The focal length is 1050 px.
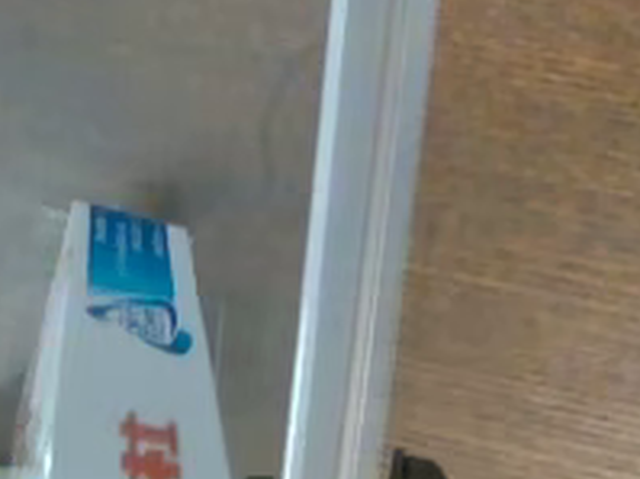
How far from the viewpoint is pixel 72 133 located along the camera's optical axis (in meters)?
0.210

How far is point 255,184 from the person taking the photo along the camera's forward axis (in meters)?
0.203

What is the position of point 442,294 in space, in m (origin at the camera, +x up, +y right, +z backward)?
(-0.010, 0.023, -0.199)

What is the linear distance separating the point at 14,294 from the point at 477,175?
0.101m

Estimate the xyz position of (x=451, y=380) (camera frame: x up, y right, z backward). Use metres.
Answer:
(-0.027, 0.025, -0.203)

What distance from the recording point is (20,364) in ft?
0.742

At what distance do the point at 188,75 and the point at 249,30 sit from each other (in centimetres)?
1.5

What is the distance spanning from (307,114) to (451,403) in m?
0.062

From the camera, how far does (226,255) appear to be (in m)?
0.208

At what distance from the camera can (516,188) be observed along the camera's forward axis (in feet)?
0.626

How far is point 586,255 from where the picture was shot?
191 mm

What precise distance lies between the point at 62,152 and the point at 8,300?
0.036 m

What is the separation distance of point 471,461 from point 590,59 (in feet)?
0.261

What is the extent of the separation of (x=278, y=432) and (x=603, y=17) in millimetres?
102

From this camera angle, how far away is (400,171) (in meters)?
0.194

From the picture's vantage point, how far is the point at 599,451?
199 millimetres

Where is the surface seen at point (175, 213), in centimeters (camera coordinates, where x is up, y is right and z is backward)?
(0.5, -2.9, -20.8)

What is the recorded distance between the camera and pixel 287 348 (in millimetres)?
209
